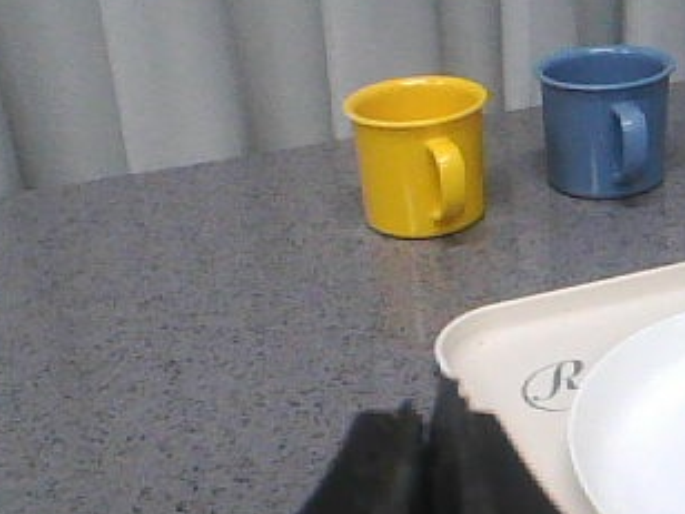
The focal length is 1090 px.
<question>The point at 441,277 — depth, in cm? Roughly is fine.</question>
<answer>54 cm</answer>
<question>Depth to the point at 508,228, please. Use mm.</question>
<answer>582 mm</answer>
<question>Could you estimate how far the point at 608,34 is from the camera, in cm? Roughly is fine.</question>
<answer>78 cm</answer>
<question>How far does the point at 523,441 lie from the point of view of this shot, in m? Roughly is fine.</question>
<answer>0.41 m</answer>
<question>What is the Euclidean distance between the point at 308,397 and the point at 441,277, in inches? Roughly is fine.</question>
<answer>5 in</answer>
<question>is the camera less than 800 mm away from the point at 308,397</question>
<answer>Yes</answer>
